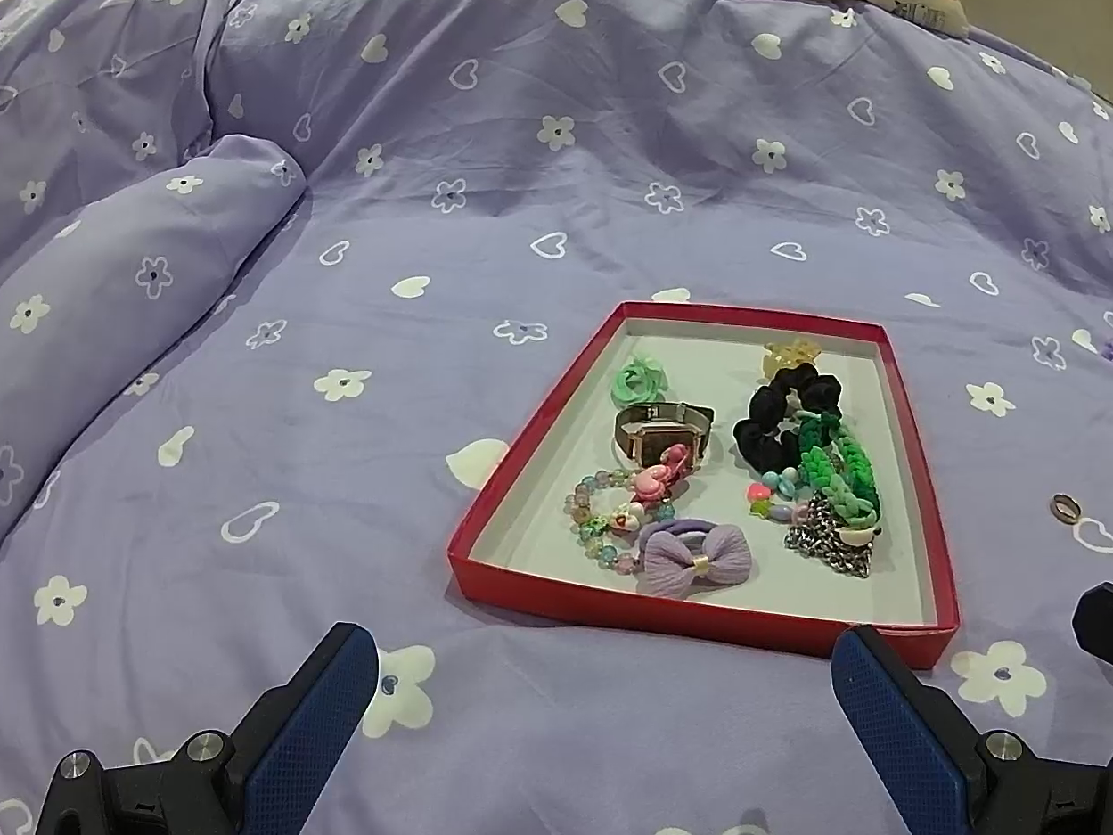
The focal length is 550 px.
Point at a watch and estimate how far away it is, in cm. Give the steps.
Pixel: (662, 423)
Opposite edges: (615, 434), (706, 436)
Apparent span = sqrt((706 - 615)^2 + (436 - 434)^2) = 91 px
True span ≈ 5.1 cm
Depth = focal length * true span / apparent span = 550 * 5.1 / 91 = 30.8 cm
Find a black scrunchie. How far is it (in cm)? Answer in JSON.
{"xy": [765, 447], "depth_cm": 28.8}
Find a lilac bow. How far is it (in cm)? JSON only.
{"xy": [716, 552], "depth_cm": 23.3}
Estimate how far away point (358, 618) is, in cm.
21.5
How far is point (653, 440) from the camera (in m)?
0.295
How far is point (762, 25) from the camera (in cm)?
47.7
